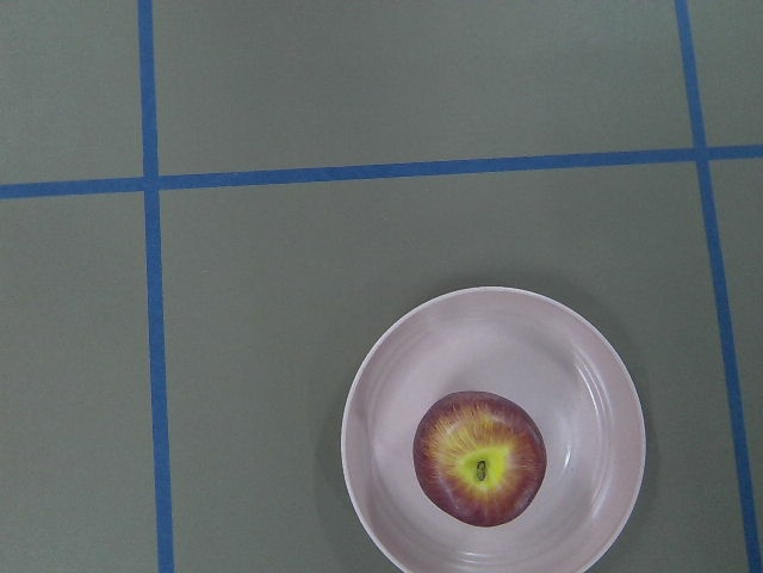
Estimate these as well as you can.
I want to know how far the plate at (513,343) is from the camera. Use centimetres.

39.0 cm.

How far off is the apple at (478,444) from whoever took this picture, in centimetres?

31.6 cm.

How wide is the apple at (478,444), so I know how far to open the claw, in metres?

0.075 m.

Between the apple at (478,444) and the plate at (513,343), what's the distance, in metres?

0.097 m.

